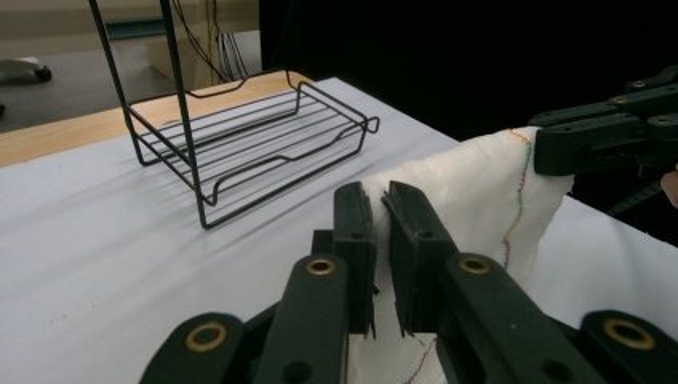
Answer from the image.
(1) Which one is closer up, the spot at pixel (27, 340) or the spot at pixel (563, 261)? Tell me briefly.
Solution: Pretty sure it's the spot at pixel (27, 340).
(2) Tell me how far into the scene the spot at pixel (179, 264) sits, measured from the camera. Tell me briefly.
Solution: Its depth is about 0.248 m.
(3) distance from camera to the spot at pixel (34, 154)? Tell me briefly.
Solution: I'd say 0.342 m.
(4) Distance from camera: which is greater, the spot at pixel (194, 284) or the spot at pixel (272, 236)? Tell me briefly.
Solution: The spot at pixel (272, 236) sits farther back.
